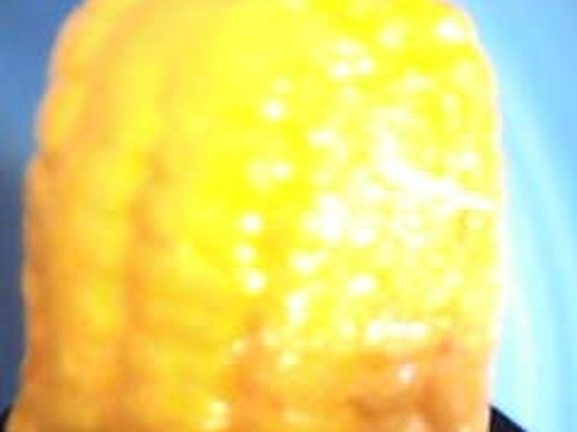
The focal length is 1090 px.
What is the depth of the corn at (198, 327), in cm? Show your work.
Real size ≈ 3.8 cm
Edge pixels: (26, 316), (491, 348)
Apparent size = √((491 - 26)² + (348 - 316)²) = 466 px
Depth = focal length × real size / apparent size = 1090 × 3.8 / 466 = 8.9 cm
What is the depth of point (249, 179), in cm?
8.1
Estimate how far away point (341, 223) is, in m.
0.082
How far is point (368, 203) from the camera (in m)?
0.083
